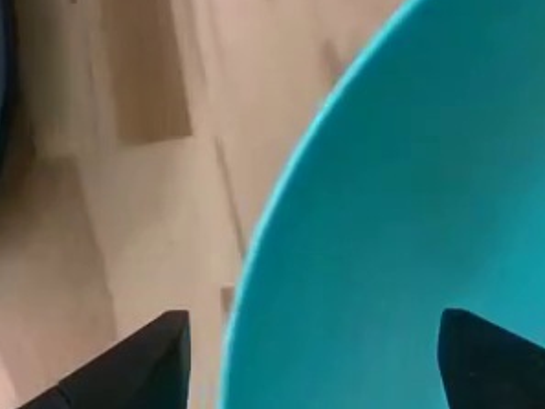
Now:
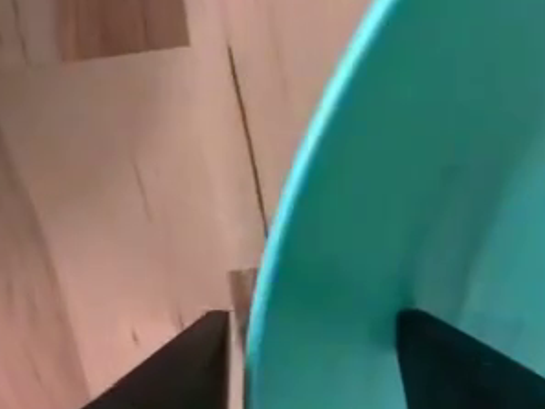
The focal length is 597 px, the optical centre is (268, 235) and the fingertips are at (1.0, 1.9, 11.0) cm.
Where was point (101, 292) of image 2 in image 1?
[138, 306]
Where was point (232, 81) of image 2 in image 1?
[217, 160]
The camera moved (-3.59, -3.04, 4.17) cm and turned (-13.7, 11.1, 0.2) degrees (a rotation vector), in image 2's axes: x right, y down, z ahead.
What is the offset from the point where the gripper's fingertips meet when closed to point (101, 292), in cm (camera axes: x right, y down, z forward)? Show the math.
Match in image 1: (138, 306)
Lens distortion: small
Corrected for the turn = (138, 306) rotated by (13.7, -11.1, -0.2) degrees = (9, 163)
Parallax in y = 163 - 292 = -129 px
Pixels from centre = 163 - 235 = -72 px
Depth = (focal length * move down - pixels from centre * move ahead) / parallax = (597 * (-3.04) - (-72) * 4.17) / (-129) = (-1814.88 - (-300.24)) / (-129) = -1514.64 / (-129) = 11.7 cm
Right of the camera = (x - centre x) * depth / focal length = (101 - 268) * 11.7 / 597 = -3.3 cm
Down from the camera = (y - centre y) * depth / focal length = (292 - 235) * 11.7 / 597 = 1.1 cm
From the fingertips = (right, down, depth) - fingertips = (-3.3, 1.1, 11.7) - (1.0, 1.9, 11.0) = (-4.3, -0.8, 0.7) cm
Between the fingers? maybe
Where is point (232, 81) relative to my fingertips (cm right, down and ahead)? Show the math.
Match in image 1: (217, 160)
Lens distortion: small
Corrected for the turn = (217, 160) rotated by (13.7, -11.1, -0.2) degrees = (89, 1)
Parallax in x = 89 - 232 = -143 px
Pixels from centre = 89 - 268 = -179 px
Depth = (focal length * move right - pixels from centre * move ahead) / parallax = (597 * (-3.59) - (-179) * 4.17) / (-143) = (-2143.23 - (-746.43)) / (-143) = -1396.8 / (-143) = 9.8 cm
Right of the camera = (x - centre x) * depth / focal length = (232 - 268) * 9.8 / 597 = -0.6 cm
Down from the camera = (y - centre y) * depth / focal length = (81 - 235) * 9.8 / 597 = -2.5 cm
From the fingertips = (right, down, depth) - fingertips = (-0.6, -2.5, 9.8) - (1.0, 1.9, 11.0) = (-1.6, -4.4, -1.2) cm
Between the fingers? no
